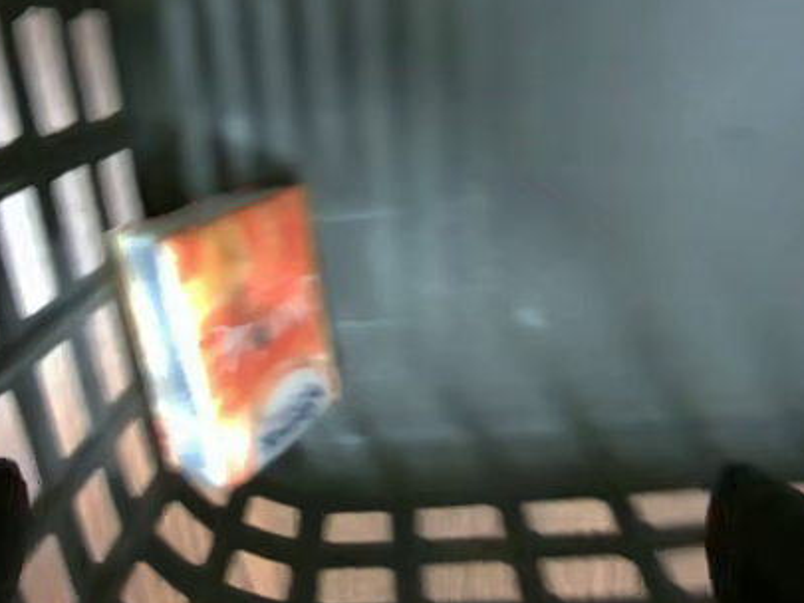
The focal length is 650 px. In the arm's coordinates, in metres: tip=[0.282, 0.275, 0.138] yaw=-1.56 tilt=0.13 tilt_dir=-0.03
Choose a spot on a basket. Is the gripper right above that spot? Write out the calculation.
Basket: pixel (578, 361)
Spot straight below the gripper: (354, 259)
Offset right in the image ≈ 0.076 m
Offset up in the image ≈ -0.035 m
Image right, in the arm's axes = (cos(yaw), sin(yaw)) = (cos(-1.56), sin(-1.56)) = (0.011, -1.000)
Image up, in the arm's axes = (-sin(yaw), cos(yaw)) = (1.000, 0.011)
Move = offset right * image right + offset up * image up = 0.076 * (0.011, -1.000) + (-0.035) * (1.000, 0.011) = (-0.034, -0.076) m
New position = tip + move = (0.282, 0.275) + (-0.034, -0.076) = (0.248, 0.199) m
Length of the move = sqrt((-0.034)^2 + (-0.076)^2) = 0.083 m
Lined up (within 0.02 m)? 0.083 >= 0.02, so no
